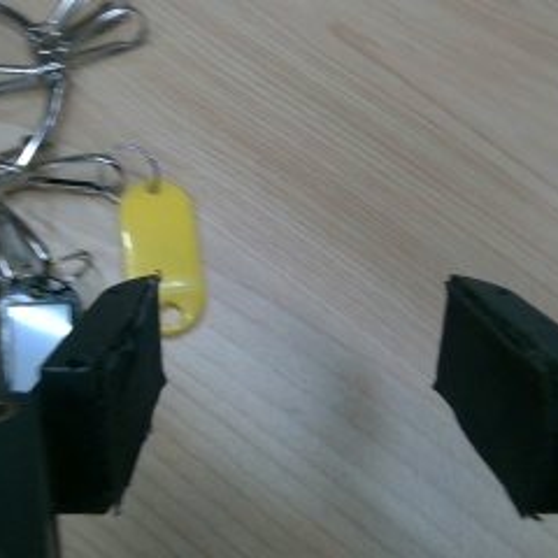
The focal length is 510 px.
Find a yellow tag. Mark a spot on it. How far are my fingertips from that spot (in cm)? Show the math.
Where the fingertips would meet: at (299, 317), depth ≈ 11.2 cm
Yellow tag: at (159, 238), depth ≈ 14.7 cm
Forward = object depth - fingertip depth = 14.7 - 11.2 = 3.5 cm
Right of the fingertips ≈ -3.8 cm
Down from the fingertips ≈ -2.1 cm
Total distance = √(forward² + right² + down²) = √(3.5² + (-3.8)² + (-2.1)²) = 5.6 cm
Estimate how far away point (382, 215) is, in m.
0.158
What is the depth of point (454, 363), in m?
0.092
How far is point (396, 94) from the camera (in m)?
0.176
